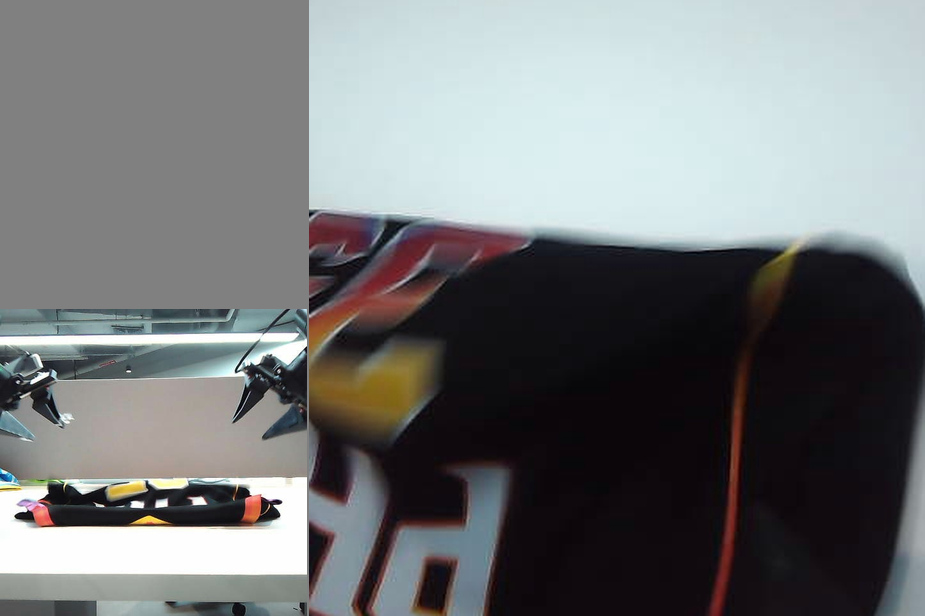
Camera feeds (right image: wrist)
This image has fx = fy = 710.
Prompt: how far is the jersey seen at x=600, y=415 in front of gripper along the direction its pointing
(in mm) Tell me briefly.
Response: Roughly 123mm ahead of the tips.

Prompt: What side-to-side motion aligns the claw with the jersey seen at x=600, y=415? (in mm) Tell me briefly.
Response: Roughly 9mm right.

